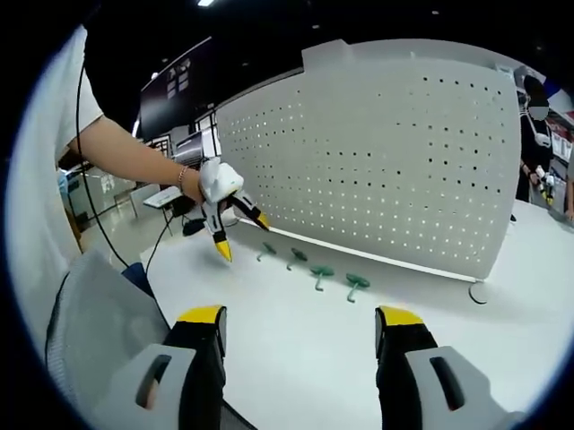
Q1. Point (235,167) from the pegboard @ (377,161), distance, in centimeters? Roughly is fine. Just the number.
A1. 39

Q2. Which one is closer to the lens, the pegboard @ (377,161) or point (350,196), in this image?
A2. pegboard @ (377,161)

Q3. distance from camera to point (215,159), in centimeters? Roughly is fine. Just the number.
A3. 31

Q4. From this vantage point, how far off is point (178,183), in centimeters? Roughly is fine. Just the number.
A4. 35

